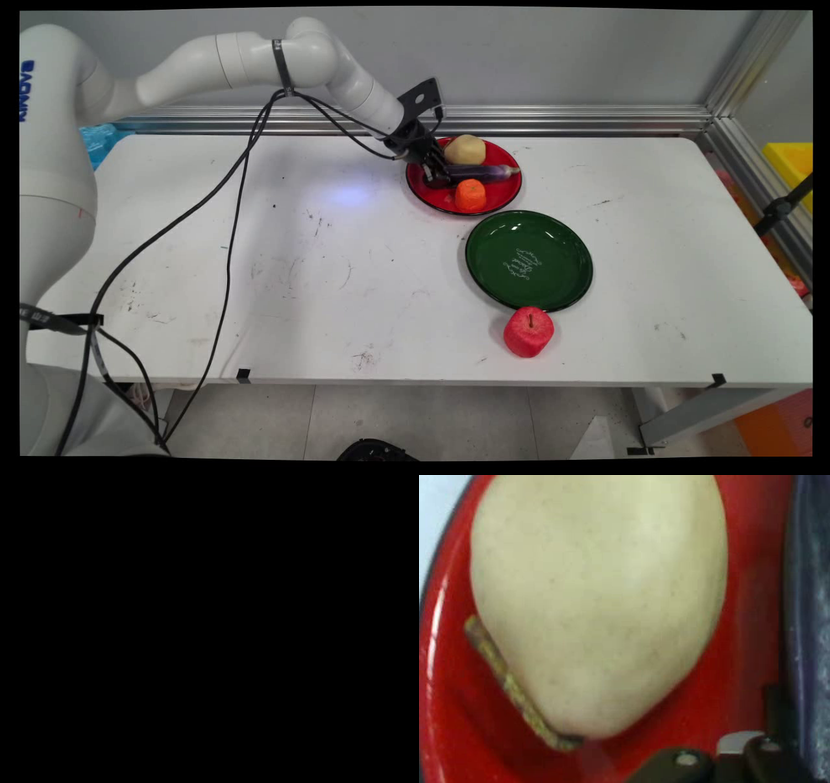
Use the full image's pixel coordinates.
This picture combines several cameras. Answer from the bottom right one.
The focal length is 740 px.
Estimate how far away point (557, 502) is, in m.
0.189
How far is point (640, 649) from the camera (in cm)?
18.8
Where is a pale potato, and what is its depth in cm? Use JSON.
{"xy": [597, 569], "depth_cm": 18.3}
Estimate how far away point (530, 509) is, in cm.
19.1
